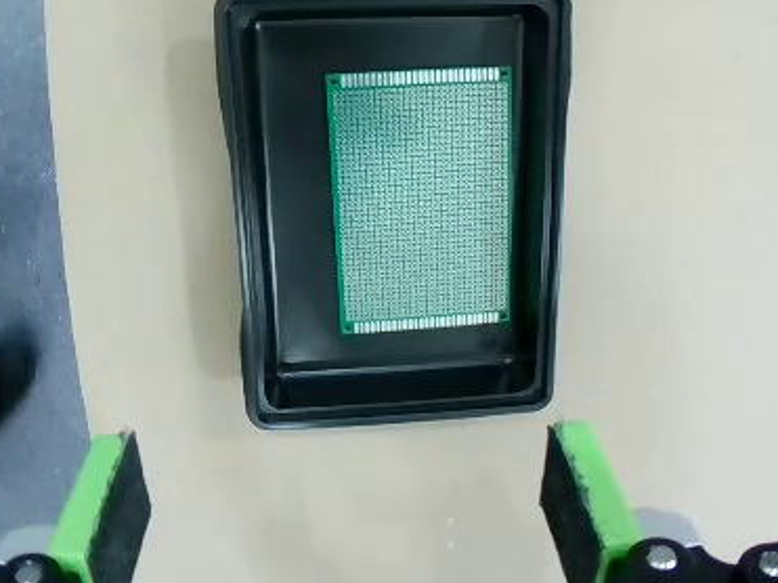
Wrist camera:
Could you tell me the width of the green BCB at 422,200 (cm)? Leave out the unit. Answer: 7.9
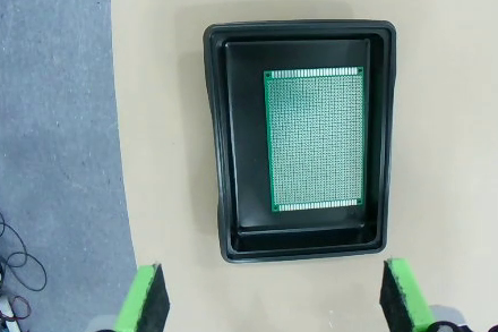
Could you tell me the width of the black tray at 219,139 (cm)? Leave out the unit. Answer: 13.1
